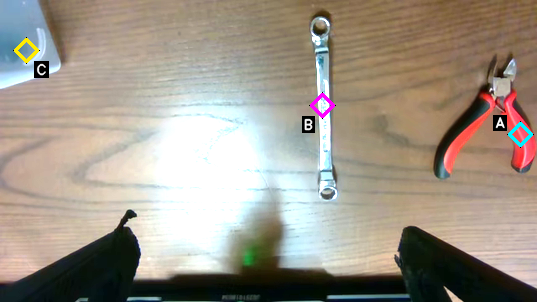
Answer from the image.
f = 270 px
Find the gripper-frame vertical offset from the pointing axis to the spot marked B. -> Target offset 0.8 cm up.
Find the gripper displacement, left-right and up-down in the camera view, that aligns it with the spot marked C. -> The move is 20.5 cm to the left and 5.2 cm up.
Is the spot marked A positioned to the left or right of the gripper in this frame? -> Right, judging by the image.
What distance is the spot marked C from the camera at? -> 23.0 cm.
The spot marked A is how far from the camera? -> About 23.0 cm.
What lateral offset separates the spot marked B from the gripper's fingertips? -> That's 4.8 cm to the right.
